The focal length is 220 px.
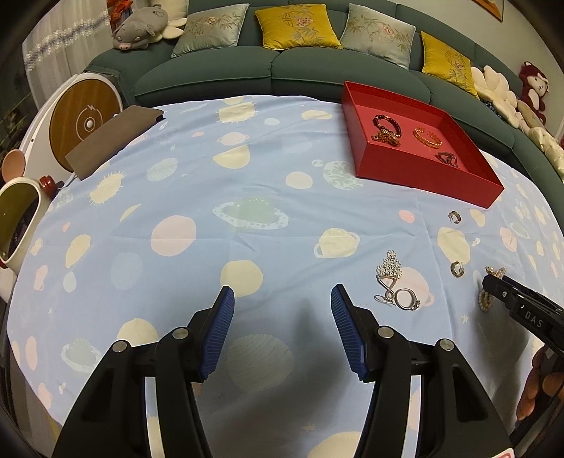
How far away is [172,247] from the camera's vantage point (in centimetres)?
18.4

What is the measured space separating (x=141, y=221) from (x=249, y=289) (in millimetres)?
143

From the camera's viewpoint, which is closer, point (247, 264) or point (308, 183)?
point (247, 264)

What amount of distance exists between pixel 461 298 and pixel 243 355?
20.9 centimetres

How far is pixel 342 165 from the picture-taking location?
0.826 feet

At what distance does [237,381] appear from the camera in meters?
0.127

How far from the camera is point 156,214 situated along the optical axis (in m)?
0.204

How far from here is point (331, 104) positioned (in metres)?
0.356

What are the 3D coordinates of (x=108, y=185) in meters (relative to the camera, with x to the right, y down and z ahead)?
(-0.251, -0.073, 0.233)

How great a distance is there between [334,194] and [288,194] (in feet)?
0.159

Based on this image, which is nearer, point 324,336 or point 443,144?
point 324,336

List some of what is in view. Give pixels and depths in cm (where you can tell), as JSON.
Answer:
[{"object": "ring", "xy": [416, 304]}, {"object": "green sofa", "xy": [282, 67], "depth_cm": 68.6}, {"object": "cream container", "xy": [18, 218]}, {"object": "red tray", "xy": [423, 176], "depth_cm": 21.7}, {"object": "brown pouch", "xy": [113, 141], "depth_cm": 28.1}]

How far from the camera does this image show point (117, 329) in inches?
5.40

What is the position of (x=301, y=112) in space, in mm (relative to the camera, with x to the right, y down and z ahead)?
(30, -210, 328)

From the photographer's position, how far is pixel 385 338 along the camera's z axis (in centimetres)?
7.1

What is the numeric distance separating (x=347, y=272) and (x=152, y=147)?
1.068ft

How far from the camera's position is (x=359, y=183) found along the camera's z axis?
0.774 feet

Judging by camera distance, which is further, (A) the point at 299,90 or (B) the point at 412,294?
(A) the point at 299,90
